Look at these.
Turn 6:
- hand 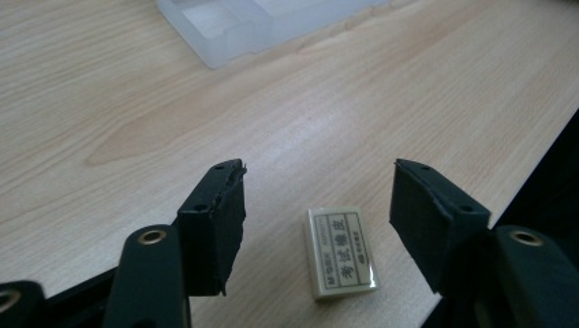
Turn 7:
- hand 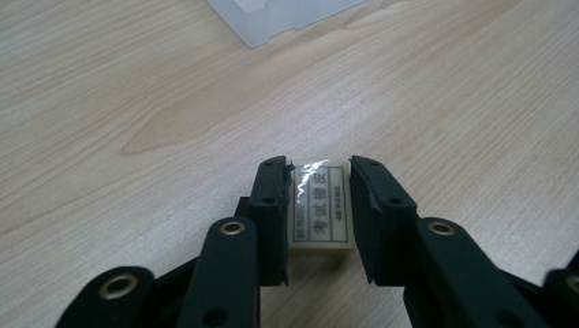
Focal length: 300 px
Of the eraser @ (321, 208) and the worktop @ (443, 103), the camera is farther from the worktop.
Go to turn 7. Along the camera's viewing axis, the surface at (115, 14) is 7 in out.
